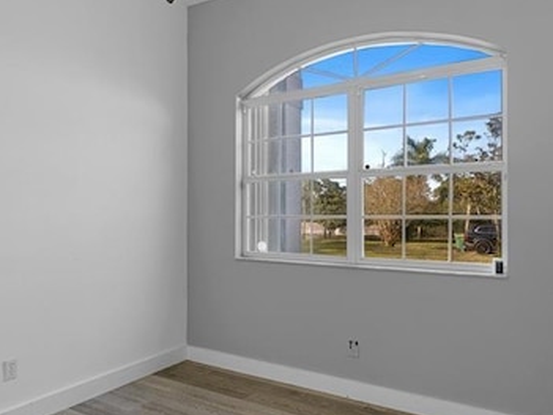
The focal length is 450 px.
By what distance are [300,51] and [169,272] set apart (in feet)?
6.82

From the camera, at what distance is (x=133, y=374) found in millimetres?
3321

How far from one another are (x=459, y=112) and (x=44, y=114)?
2655mm

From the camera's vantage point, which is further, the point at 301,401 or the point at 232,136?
the point at 232,136

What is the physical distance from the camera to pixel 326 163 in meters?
3.48

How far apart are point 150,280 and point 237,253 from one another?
0.74 metres

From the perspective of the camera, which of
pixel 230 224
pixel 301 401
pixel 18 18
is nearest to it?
pixel 18 18

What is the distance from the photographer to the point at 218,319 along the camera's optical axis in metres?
3.76

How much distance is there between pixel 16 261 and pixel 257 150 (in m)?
2.05

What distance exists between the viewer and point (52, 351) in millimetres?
2753

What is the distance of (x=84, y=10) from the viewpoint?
299 cm

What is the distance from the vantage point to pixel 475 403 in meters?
2.84

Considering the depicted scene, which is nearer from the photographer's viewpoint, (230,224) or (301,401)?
(301,401)

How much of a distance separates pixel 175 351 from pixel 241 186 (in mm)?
1520

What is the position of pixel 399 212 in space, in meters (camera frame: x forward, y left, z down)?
(3.20, -0.83, 0.04)

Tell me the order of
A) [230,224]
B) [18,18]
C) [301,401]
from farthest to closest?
[230,224] > [301,401] > [18,18]

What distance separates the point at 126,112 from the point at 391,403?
2.80 meters

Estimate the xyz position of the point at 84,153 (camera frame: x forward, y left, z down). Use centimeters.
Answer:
(299, 134, -37)

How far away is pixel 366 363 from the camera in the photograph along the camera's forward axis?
316 cm

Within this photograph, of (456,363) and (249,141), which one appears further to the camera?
(249,141)

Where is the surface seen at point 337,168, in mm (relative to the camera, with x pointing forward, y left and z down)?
(3423, -443, -292)

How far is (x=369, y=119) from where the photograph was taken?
10.8 feet

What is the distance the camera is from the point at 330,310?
3.31 metres
